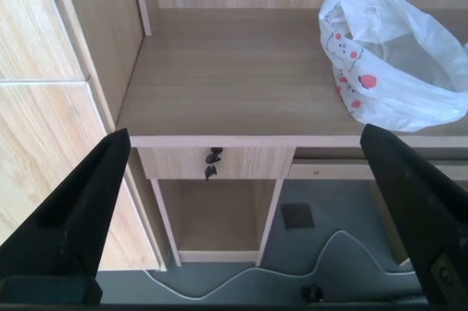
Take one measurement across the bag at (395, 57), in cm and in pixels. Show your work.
True span ≈ 24.3 cm
Edge pixels: (335, 77), (455, 38)
Span in pixels = sqrt((455 - 335)^2 + (77 - 38)^2) = 126 px
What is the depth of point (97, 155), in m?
0.109
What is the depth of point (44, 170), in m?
0.576
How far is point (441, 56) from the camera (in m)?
0.575
